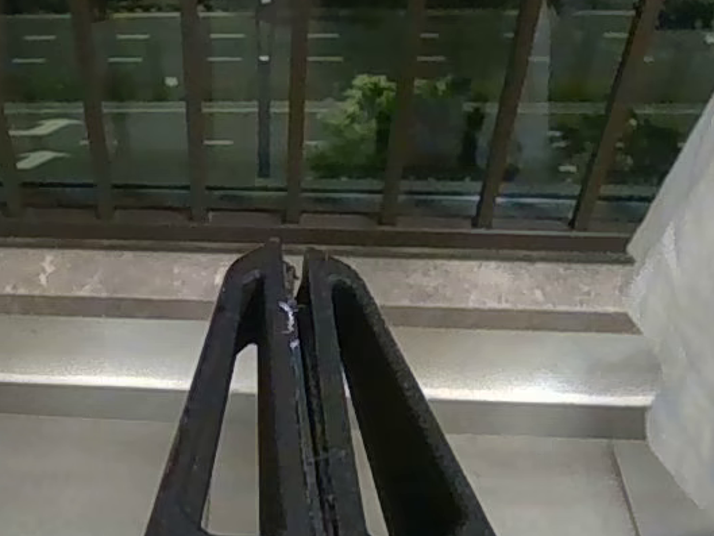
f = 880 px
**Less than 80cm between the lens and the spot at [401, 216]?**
No.

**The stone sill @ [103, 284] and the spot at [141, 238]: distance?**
~8.1cm.

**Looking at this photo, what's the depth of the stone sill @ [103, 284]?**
~114.3cm.

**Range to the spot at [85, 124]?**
~109.6cm.

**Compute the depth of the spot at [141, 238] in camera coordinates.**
~117.1cm.

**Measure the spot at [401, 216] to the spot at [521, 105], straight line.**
~20.5cm.

